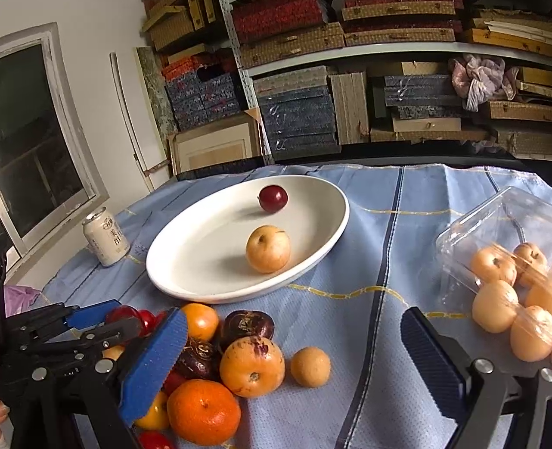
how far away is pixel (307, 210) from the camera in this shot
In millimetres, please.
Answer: Roughly 350 mm from the viewpoint.
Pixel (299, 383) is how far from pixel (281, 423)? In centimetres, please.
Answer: About 3 cm apart.
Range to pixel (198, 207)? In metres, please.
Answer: 0.40 m, roughly.
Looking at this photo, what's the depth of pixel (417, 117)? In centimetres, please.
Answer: That's 104 cm.
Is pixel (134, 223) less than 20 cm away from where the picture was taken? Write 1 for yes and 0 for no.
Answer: 0
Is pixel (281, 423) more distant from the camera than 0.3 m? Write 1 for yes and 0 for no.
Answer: 0
